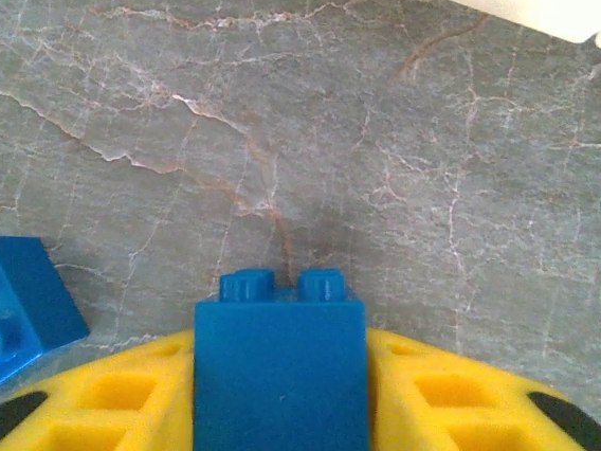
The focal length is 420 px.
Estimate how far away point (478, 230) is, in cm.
10.4
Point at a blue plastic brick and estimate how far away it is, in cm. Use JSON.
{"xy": [281, 353], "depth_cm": 7.4}
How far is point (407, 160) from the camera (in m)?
0.11
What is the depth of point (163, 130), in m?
0.12
